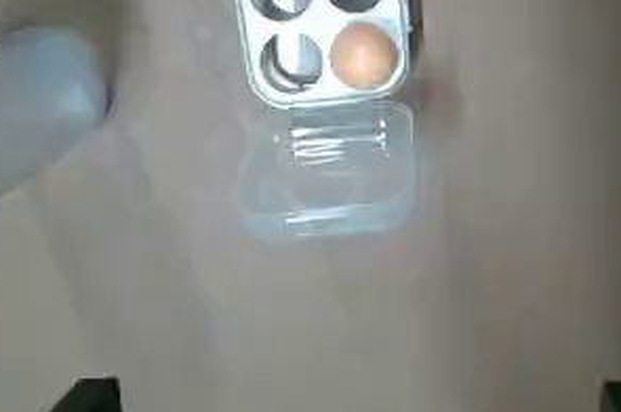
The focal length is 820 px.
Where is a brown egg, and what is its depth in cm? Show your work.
Location: (361, 49)
Opposite edges: (339, 32), (386, 78)
Span in pixels = sqrt((386 - 339)**2 + (78 - 32)**2) = 66 px
Real span ~ 4.0 cm
Depth = focal length * real span / span in pixels = 820 * 4.0 / 66 = 49.7 cm
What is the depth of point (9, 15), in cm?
54.7
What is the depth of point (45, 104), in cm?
48.1
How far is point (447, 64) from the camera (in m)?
0.546
